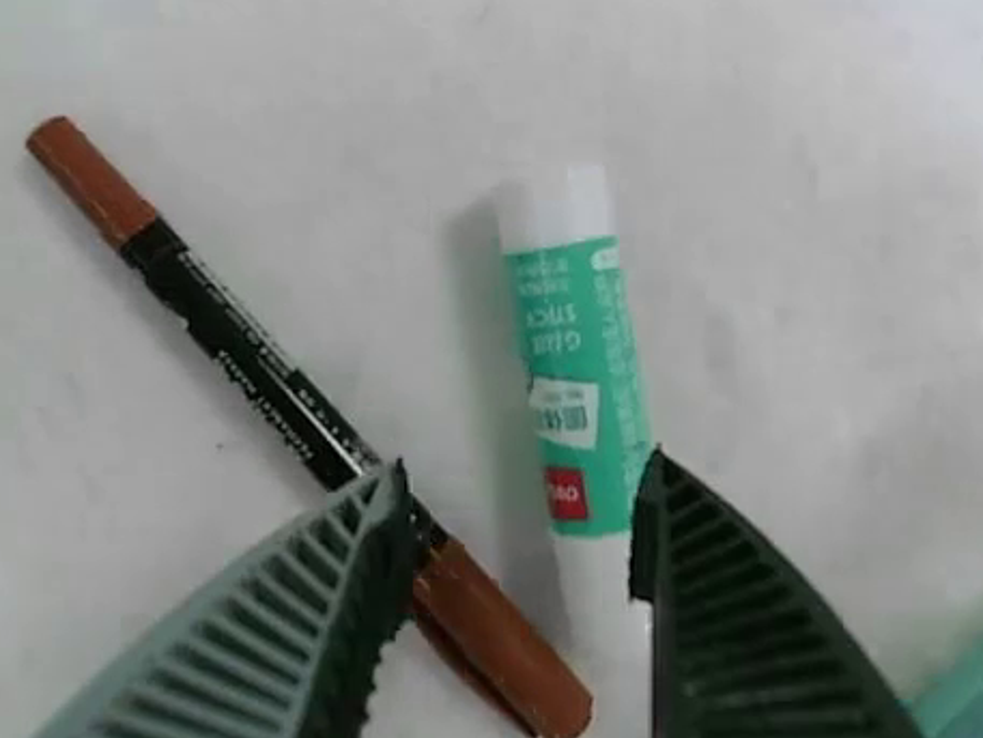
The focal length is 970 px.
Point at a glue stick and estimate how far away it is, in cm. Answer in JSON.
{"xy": [558, 233], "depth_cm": 17.0}
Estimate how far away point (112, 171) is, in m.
0.182
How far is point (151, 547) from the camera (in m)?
0.191
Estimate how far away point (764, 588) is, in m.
0.099
